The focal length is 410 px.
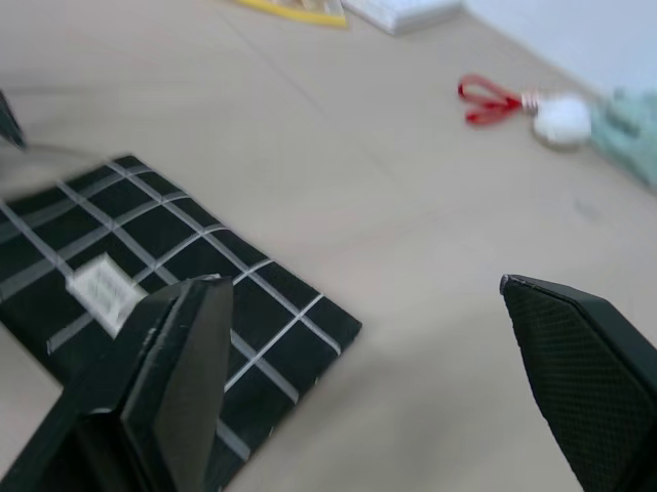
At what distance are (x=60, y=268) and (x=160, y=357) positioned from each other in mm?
220

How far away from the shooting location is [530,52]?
547 millimetres

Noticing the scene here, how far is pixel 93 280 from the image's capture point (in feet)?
0.77

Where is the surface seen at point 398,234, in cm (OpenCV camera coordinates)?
(5.7, -0.9, 30.7)

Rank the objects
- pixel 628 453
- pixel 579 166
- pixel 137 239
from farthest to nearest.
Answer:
pixel 579 166, pixel 137 239, pixel 628 453

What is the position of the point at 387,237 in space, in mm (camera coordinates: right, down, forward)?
(48, -6, 302)

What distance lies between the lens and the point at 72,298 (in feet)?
0.75

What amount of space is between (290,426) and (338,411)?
2.7cm

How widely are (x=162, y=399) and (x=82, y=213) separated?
9.76 inches

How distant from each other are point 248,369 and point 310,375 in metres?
0.03

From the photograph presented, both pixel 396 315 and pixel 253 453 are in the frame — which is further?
pixel 396 315

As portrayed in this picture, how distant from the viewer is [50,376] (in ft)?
0.65

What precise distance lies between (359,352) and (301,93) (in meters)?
0.28

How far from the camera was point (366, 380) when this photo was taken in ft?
0.74

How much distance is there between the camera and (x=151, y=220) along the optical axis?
25.9 centimetres

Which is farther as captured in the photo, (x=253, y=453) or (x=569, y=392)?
(x=253, y=453)

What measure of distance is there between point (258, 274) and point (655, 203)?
0.40 meters

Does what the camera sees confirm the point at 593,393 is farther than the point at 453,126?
No

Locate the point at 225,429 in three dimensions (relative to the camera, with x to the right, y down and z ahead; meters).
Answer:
(-0.048, 0.091, 0.199)

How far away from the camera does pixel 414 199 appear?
0.34 meters

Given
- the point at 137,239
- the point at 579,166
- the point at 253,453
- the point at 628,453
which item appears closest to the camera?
the point at 628,453

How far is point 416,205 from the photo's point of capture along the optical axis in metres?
0.33

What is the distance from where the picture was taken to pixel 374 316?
25.4 cm
